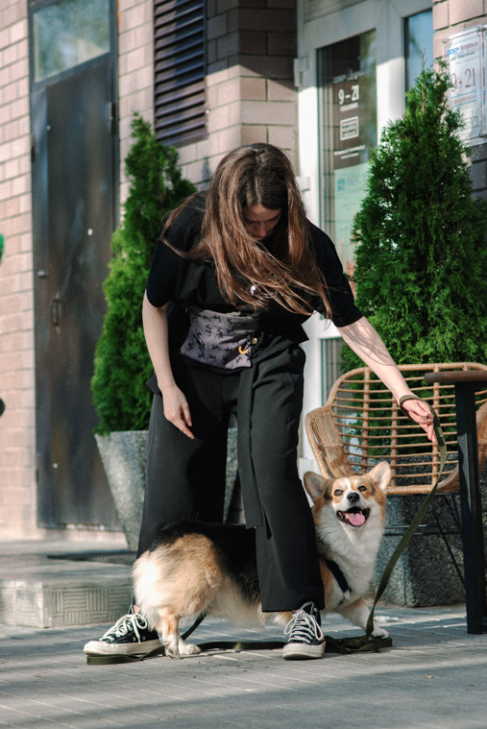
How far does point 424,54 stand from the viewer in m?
8.28

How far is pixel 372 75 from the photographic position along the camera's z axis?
8.77 m

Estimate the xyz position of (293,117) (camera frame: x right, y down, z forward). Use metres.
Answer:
(0.31, -1.51, 9.30)

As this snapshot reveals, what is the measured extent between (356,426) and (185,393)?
1.70 metres

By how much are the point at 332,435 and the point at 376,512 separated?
4.04ft

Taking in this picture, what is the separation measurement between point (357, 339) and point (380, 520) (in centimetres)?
65

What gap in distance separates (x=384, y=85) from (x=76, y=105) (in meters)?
3.19

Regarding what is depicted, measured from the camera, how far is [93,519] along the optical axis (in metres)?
10.7

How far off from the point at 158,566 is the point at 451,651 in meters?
1.05

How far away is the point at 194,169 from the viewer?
9.59 meters

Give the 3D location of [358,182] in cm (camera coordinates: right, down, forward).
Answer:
(67, -106, 887)

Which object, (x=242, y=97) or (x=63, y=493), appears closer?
(x=242, y=97)

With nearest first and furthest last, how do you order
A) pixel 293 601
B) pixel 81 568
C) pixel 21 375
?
pixel 293 601 → pixel 81 568 → pixel 21 375

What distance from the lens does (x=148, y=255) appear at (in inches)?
355

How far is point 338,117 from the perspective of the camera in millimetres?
9082

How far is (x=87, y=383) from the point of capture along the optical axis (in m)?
10.9

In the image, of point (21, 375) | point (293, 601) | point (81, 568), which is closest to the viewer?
point (293, 601)

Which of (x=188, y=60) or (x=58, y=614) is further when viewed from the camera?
(x=188, y=60)

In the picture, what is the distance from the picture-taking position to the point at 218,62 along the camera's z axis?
9.41 m

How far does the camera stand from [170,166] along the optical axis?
9312 mm

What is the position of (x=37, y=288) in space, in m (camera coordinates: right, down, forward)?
(-1.56, -0.57, 11.50)

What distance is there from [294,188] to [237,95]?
4194 millimetres

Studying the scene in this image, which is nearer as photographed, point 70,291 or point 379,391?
point 379,391
